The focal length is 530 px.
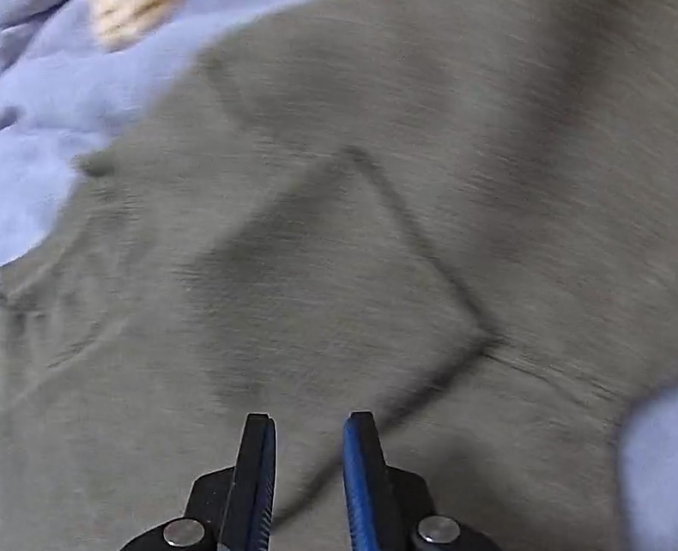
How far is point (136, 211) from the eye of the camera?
0.212 metres

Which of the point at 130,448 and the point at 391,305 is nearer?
the point at 391,305

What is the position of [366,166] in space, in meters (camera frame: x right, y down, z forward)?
(0.008, -0.030, 0.145)

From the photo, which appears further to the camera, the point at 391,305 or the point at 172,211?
the point at 172,211

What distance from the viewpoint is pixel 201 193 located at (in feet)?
0.604

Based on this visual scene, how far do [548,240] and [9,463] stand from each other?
30.6 cm

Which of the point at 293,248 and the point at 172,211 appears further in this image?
the point at 172,211

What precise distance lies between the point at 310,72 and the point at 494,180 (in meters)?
0.068

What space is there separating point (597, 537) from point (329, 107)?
0.136 metres

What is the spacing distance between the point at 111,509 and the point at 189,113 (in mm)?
165

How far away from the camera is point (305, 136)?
15.7cm

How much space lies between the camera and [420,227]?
0.134 m

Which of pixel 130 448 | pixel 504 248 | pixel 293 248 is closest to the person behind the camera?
pixel 504 248

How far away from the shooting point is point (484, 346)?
0.127 metres

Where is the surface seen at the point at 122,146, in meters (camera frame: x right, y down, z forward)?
(-0.092, -0.056, 0.208)

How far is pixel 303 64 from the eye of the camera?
0.155 metres

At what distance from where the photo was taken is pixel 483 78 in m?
0.122

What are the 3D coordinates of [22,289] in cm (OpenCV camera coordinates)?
(-17.5, 0.7, 25.5)

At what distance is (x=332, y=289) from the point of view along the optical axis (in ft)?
0.480

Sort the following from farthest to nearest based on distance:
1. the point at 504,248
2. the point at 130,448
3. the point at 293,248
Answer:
the point at 130,448
the point at 293,248
the point at 504,248

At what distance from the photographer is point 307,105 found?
155 mm

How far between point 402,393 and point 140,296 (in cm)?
12.1

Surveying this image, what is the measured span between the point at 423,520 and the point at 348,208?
9.0cm
